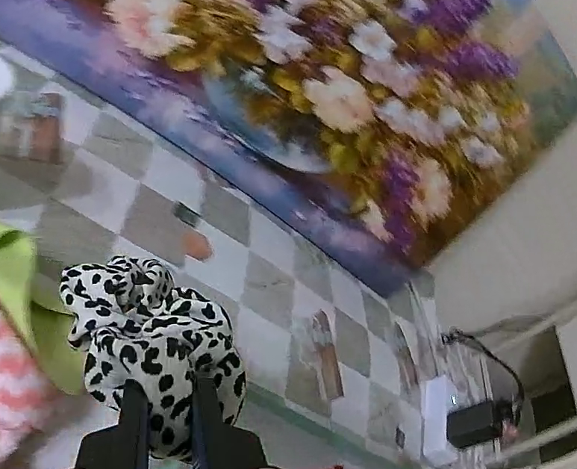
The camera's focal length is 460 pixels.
Question: Work out which of the spot at [220, 52] and the spot at [466, 239] is closer to the camera.
Answer: The spot at [220, 52], it seems.

Question: Estimate the real-world distance between the spot at [129, 269] and the spot at [536, 460]. Report lengths in millimeters.
Answer: 799 millimeters or so.

Question: Distance between the spot at [466, 239] and the spot at [406, 51] please
Report lengths in millimeters.
Answer: The distance is about 343 millimeters.

Question: How far does the spot at [221, 246] lie from the point of view of this shot, in millimeters?
Answer: The spot at [221, 246] sits about 421 millimeters away.

Question: how far away is the spot at [406, 51] from the camera in this shot
Report lengths in millimeters.
Answer: That's 436 millimeters.

Question: depth of the spot at [536, 460]
Report lengths in millimeters.
Answer: Estimated at 646 millimeters.

Question: As seen in the photo, which lies farther from the camera: the spot at [401, 390] or the spot at [129, 269]?
Answer: The spot at [401, 390] lies farther out.

Question: In the actual world, the spot at [221, 246] is how far from the spot at [401, 390], in millimeters?
Answer: Roughly 289 millimeters.

